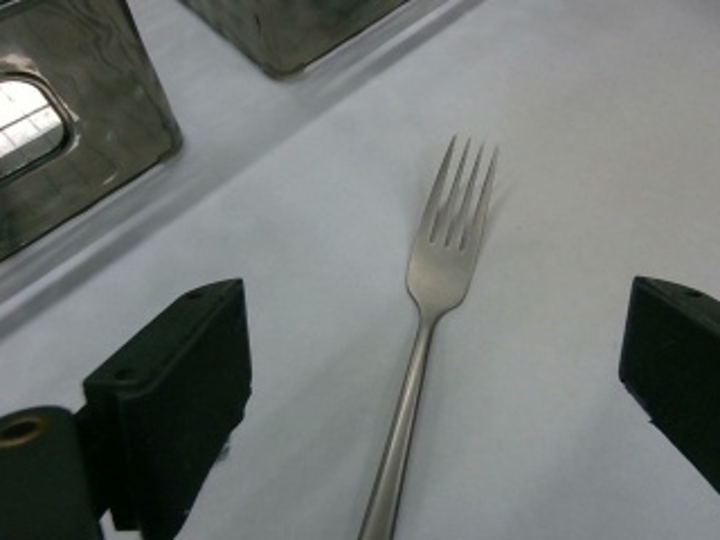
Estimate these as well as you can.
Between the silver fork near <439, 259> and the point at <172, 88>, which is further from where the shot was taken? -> The point at <172, 88>.
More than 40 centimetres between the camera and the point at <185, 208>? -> Nope.
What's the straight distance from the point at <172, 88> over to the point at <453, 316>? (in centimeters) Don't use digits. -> Fifteen centimetres.
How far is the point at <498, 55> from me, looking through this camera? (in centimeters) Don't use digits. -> Twenty-three centimetres.
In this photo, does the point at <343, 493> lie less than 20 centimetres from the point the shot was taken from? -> Yep.
